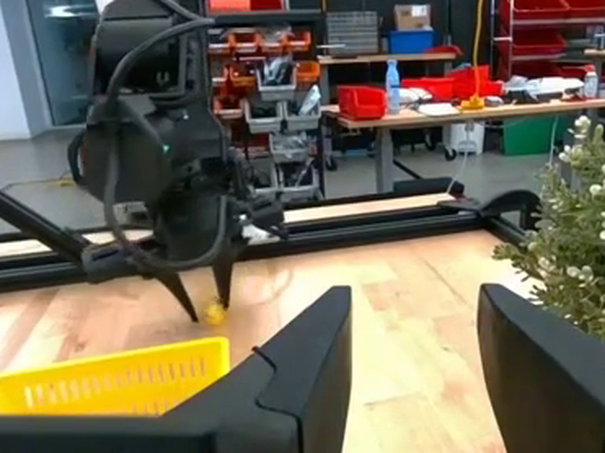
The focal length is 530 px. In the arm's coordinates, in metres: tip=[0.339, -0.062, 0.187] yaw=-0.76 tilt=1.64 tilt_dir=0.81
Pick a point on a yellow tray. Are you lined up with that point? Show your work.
Yellow tray: pixel (129, 383)
Going straight down, the gripper lands: below the picture
Gap right in the picture ≈ -0.178 m
Gap up in the picture ≈ 0.212 m
Picture right, in the arm's axes = (cos(yaw), sin(yaw)) = (cos(-0.76), sin(-0.76)) = (0.725, -0.689)
Picture up, in the arm's axes = (-sin(yaw), cos(yaw)) = (0.689, 0.725)
Move = gap right * picture right + gap up * picture up = -0.178 * (0.725, -0.689) + 0.212 * (0.689, 0.725) = (0.017, 0.276) m
Goal = tip + move = (0.339, -0.062) + (0.017, 0.276) = (0.356, 0.214) m
Length of the move = sqrt(0.017^2 + 0.276^2) = 0.277 m
Lined up (within 0.02 m)? 0.277 >= 0.02, so no
